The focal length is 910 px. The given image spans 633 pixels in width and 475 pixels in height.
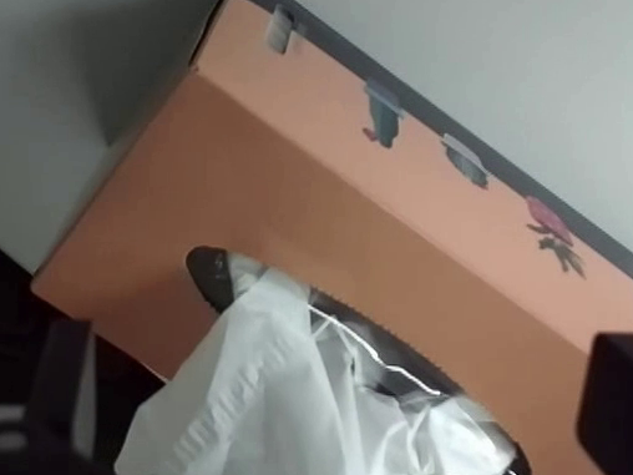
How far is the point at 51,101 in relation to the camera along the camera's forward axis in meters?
0.430

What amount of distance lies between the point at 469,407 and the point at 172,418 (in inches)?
4.71

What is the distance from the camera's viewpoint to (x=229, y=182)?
306mm

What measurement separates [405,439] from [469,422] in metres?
0.034

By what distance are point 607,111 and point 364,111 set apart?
0.123m

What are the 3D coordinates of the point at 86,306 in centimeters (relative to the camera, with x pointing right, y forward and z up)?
(-8.8, 34.0, -2.6)

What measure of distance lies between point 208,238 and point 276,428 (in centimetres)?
7.3

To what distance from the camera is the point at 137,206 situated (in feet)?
1.032

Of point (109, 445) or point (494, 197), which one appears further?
point (109, 445)

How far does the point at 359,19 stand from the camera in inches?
15.81

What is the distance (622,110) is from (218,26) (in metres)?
0.188

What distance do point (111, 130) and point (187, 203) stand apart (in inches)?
5.60

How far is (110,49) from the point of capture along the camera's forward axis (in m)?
0.415

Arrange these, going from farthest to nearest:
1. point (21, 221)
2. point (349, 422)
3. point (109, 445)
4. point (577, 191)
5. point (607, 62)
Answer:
point (109, 445) → point (21, 221) → point (577, 191) → point (607, 62) → point (349, 422)

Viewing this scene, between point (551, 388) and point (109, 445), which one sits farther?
point (109, 445)

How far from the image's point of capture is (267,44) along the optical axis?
1.118 ft

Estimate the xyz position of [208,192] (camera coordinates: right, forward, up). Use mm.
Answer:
(-37, 309, 15)

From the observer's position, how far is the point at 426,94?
41.8cm

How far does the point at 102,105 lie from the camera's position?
430mm

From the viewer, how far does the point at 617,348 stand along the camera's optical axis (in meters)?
0.159

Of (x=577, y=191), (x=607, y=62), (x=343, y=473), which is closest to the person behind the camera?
(x=343, y=473)

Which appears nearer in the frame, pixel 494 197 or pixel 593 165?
pixel 494 197

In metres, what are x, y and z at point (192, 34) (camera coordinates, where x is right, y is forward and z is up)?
(-0.055, 0.399, 0.089)
